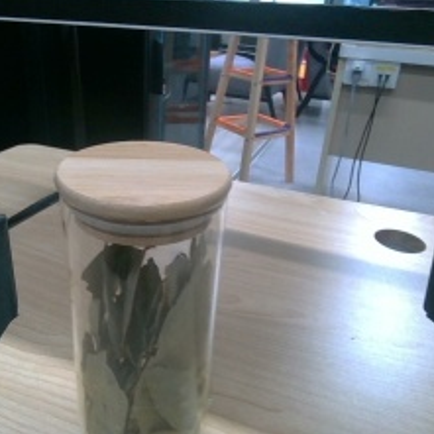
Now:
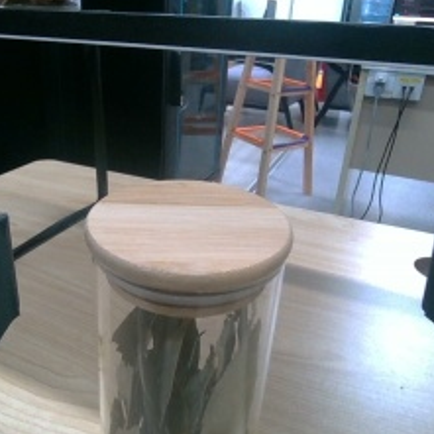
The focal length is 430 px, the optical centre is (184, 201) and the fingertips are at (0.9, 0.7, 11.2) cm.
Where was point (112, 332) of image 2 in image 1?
[82, 271]
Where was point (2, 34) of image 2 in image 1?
out of view
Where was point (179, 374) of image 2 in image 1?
[137, 300]
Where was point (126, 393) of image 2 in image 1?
[95, 321]
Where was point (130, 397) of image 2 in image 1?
[98, 325]
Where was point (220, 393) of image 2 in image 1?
[174, 318]
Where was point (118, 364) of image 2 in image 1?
[89, 302]
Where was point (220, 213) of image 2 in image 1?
[171, 164]
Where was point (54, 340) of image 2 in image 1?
[34, 305]
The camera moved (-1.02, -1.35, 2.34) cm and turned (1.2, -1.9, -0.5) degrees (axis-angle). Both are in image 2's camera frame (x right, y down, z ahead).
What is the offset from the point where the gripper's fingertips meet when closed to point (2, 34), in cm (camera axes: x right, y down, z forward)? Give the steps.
Same point in image 1: out of view, so can't triangulate
Estimated depth ≈ 24.4 cm
Right of the camera = (x − centre x) × depth ÷ focal length = (2 − 184) × 24.4 ÷ 430 = -10.3 cm
Down from the camera = (y − centre y) × depth ÷ focal length = (34 − 201) × 24.4 ÷ 430 = -9.5 cm
From the fingertips = (right, down, depth) − fingertips = (-10.3, -9.5, 24.4) − (0.9, 0.7, 11.2) = (-11.2, -10.2, 13.2) cm
Between the fingers? no
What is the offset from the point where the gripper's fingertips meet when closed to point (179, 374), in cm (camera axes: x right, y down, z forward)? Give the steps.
Same point in image 1: (137, 300)
Lens distortion: small
With the camera's turn undone = (137, 300) rotated by (-1.2, 1.9, 0.5) degrees = (150, 309)
Parallax in y = 309 − 374 = -65 px
Pixels from centre = 309 − 201 = 108 px
Depth = (focal length × move down − pixels from centre × move ahead) ÷ parallax = (430 × (-1.35) − 108 × 2.34) ÷ (-65) = (-580.5 − 252.72) ÷ (-65) = -833.22 ÷ (-65) = 12.8 cm
Right of the camera = (x − centre x) × depth ÷ focal length = (179 − 184) × 12.8 ÷ 430 = -0.1 cm
Down from the camera = (y − centre y) × depth ÷ focal length = (374 − 201) × 12.8 ÷ 430 = 5.1 cm
From the fingertips = (right, down, depth) − fingertips = (-0.1, 5.1, 12.8) − (0.9, 0.7, 11.2) = (-1.0, 4.4, 1.6) cm
Between the fingers? no
